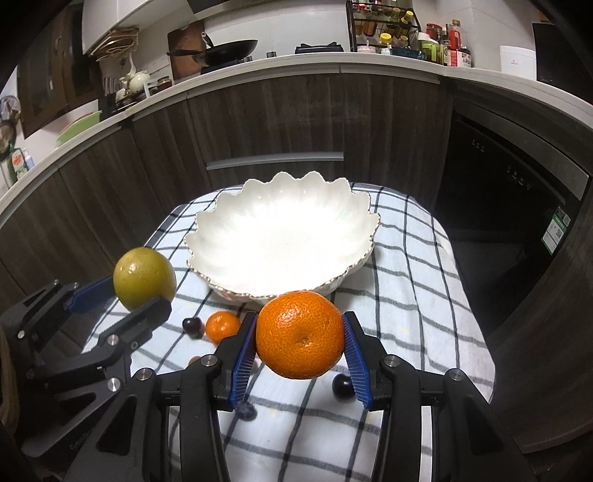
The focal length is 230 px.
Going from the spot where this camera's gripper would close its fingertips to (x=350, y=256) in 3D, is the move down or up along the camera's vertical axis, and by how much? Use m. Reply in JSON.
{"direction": "up", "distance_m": 0.036}

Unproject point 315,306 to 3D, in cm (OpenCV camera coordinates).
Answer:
(0.7, 2.3, 10.3)

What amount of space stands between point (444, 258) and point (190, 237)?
38.8 cm

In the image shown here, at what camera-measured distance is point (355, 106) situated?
25.54 inches

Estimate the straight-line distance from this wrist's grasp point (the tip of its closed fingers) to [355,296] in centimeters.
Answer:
17.4

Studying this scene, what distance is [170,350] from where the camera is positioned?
24.9 centimetres

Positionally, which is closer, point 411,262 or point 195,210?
point 411,262

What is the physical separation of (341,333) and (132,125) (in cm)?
121.5

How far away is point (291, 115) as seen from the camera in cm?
70.7

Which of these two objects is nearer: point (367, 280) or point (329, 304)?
point (329, 304)

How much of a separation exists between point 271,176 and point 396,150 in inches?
20.06

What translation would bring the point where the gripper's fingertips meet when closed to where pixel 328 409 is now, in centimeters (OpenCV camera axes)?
(2.7, 11.6, 6.0)

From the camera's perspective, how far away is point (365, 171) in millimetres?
827

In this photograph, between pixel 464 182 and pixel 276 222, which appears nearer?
pixel 276 222

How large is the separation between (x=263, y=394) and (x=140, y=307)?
16.3 centimetres

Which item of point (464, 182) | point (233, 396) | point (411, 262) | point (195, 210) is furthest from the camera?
point (464, 182)

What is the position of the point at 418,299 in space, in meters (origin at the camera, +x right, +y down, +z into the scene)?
(0.152, 0.057, 0.263)

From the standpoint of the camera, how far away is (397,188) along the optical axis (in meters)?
0.852

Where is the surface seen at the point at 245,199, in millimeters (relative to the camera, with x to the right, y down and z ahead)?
(-102, -105, 411)

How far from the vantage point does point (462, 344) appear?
0.205 m

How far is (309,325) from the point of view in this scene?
98mm

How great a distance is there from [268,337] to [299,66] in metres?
0.815

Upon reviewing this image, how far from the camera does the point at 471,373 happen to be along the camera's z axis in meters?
0.176

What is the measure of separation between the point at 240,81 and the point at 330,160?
460 millimetres

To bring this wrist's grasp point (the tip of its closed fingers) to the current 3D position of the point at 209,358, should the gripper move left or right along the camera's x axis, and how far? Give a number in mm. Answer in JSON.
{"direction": "left", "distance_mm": 36}

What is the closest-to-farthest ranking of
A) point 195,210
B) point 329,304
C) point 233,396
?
point 233,396 → point 329,304 → point 195,210

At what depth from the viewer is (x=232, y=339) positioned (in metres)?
0.092
